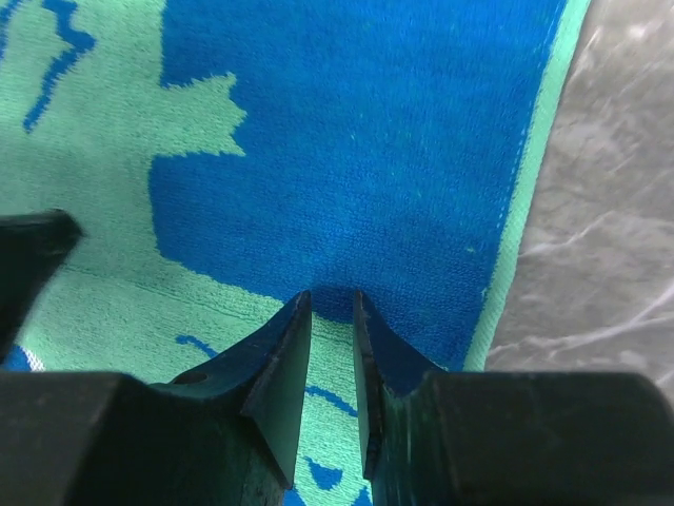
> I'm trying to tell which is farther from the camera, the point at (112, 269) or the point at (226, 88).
point at (112, 269)
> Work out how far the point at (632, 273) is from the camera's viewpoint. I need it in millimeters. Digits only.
129
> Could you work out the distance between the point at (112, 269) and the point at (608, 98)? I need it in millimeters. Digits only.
189
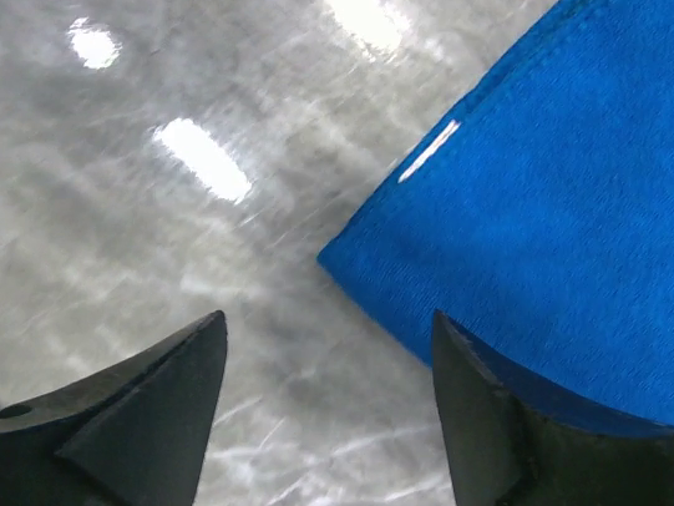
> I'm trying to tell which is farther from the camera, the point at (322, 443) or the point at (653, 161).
point at (322, 443)
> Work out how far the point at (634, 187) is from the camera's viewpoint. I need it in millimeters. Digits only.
154
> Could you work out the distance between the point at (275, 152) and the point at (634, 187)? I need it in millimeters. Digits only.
116
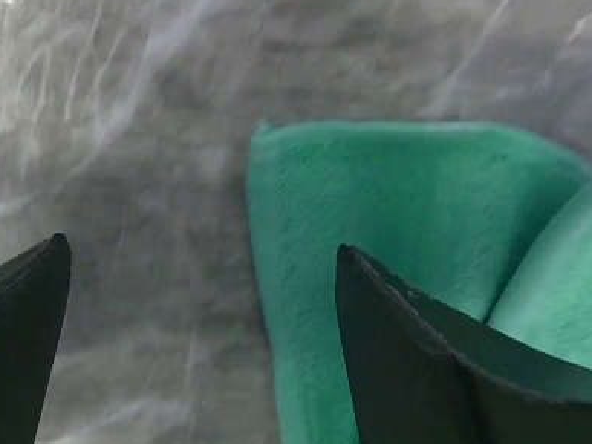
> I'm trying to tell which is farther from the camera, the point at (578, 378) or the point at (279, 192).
point at (279, 192)
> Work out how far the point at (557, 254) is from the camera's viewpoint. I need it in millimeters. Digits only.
164
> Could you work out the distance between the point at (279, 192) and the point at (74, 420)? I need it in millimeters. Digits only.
86
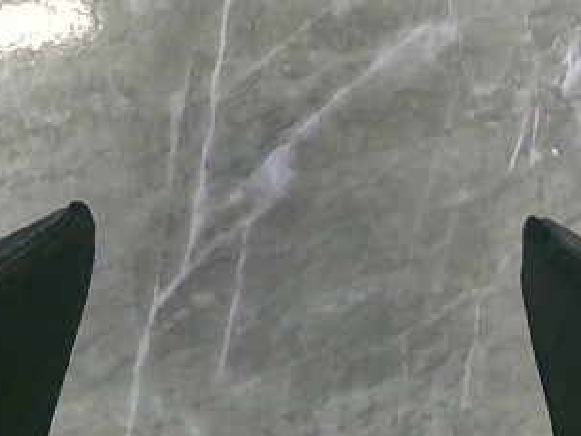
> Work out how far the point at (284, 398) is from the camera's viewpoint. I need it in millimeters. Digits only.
300
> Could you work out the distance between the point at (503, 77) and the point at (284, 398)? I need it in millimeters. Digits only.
156
